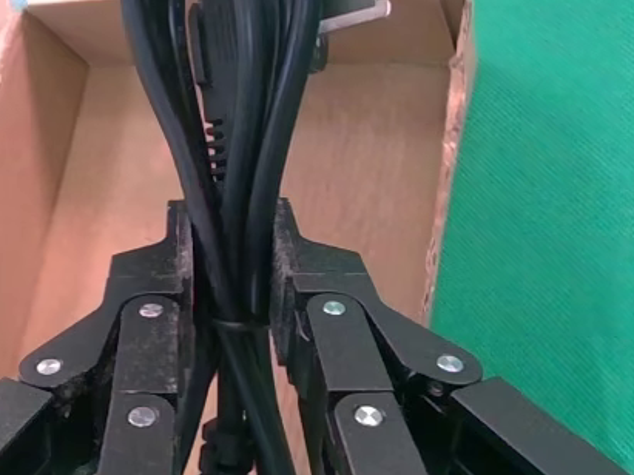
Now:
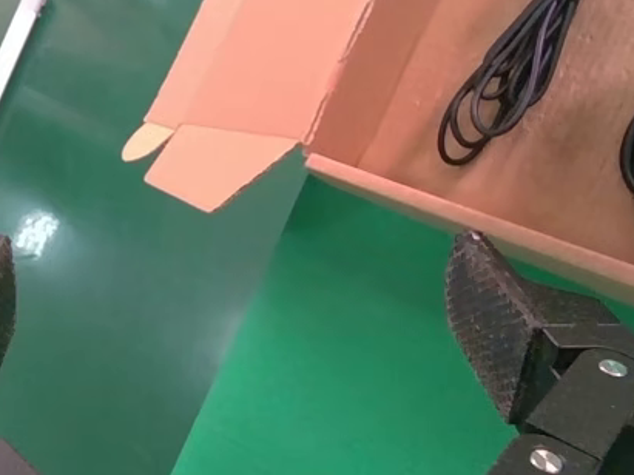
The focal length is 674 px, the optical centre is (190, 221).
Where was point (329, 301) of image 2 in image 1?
out of view
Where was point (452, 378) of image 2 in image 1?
out of view
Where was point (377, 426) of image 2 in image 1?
out of view
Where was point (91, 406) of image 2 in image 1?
out of view
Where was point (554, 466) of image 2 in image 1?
on the gripper
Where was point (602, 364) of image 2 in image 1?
on the gripper
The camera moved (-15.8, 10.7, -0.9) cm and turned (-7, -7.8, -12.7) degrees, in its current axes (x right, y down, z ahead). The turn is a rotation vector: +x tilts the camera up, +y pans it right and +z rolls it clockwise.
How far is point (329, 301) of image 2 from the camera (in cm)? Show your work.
Same point in image 1: out of view, so can't triangulate
Estimated depth ≈ 34.0 cm
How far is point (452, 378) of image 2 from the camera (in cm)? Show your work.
Same point in image 1: out of view, so can't triangulate
Estimated depth ≈ 29.8 cm
